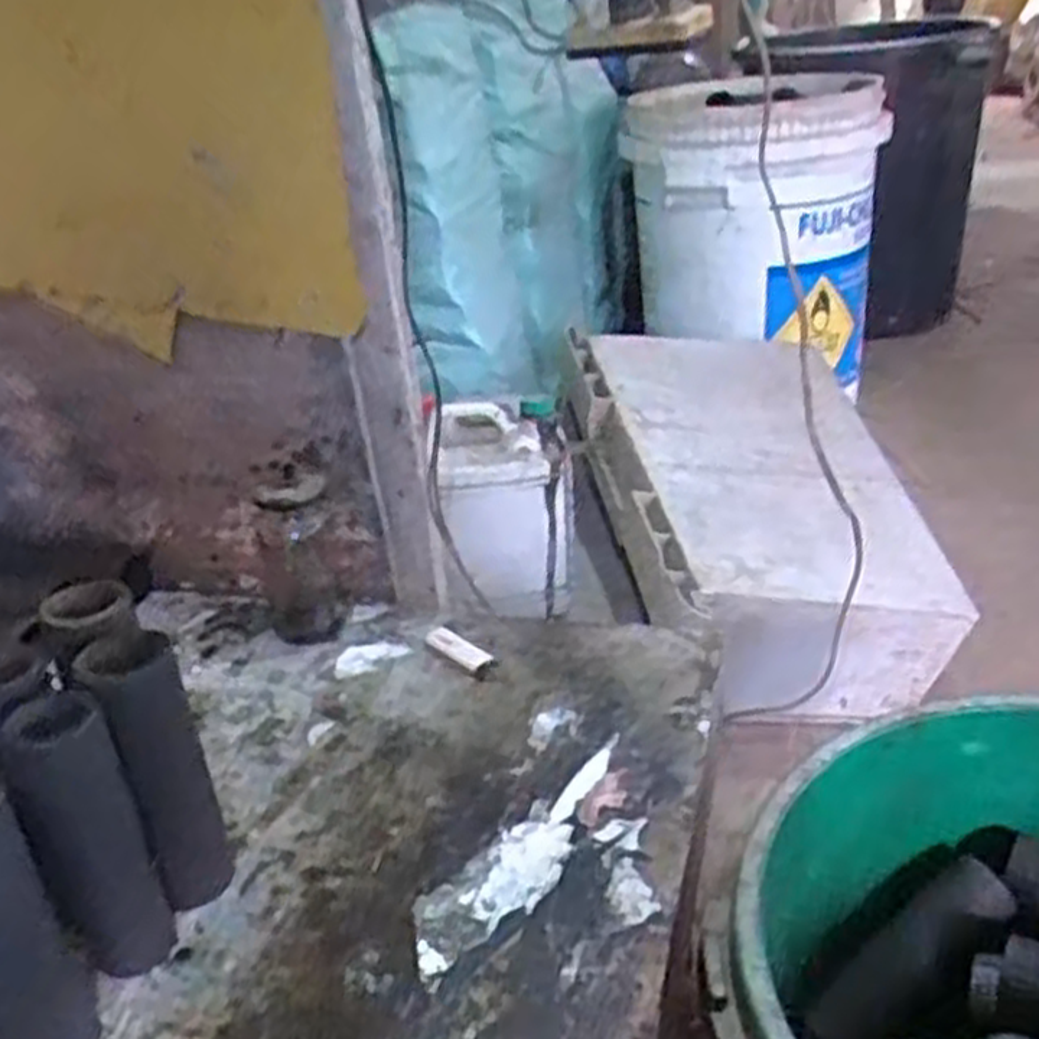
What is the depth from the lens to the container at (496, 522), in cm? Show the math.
Opposite edges: (504, 401), (513, 616)
Actual size parallel to the image plane ≈ 24.9 cm
Apparent size = sqrt((513 - 504)^2 + (616 - 401)^2) = 215 px
Focal length ≈ 1100 px
Depth = focal length * actual size / apparent size = 1100 * 24.9 / 215 = 127.4 cm
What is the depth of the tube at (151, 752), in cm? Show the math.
Opposite edges: (110, 636), (221, 894)
Actual size parallel to the image plane ≈ 16.8 cm
Apparent size = sqrt((221 - 110)^2 + (894 - 636)^2) = 281 px
Depth = focal length * actual size / apparent size = 1100 * 16.8 / 281 = 65.8 cm
